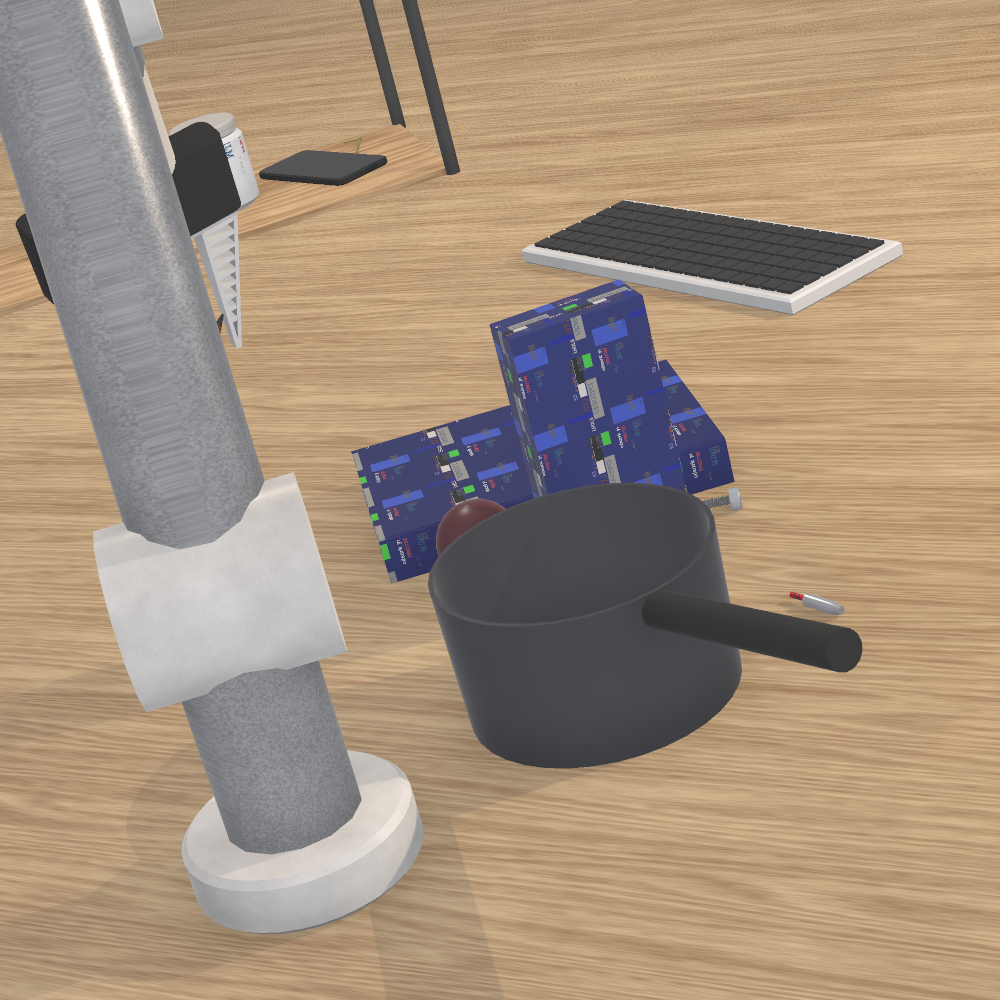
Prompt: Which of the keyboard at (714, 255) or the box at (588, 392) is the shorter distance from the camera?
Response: The box.

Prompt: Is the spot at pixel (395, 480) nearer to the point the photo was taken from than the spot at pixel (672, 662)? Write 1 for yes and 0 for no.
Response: 0

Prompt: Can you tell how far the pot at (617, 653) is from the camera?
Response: 1.22 meters.

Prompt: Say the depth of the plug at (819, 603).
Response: 1.34 meters.

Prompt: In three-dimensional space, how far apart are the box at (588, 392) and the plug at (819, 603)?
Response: 0.19 meters.

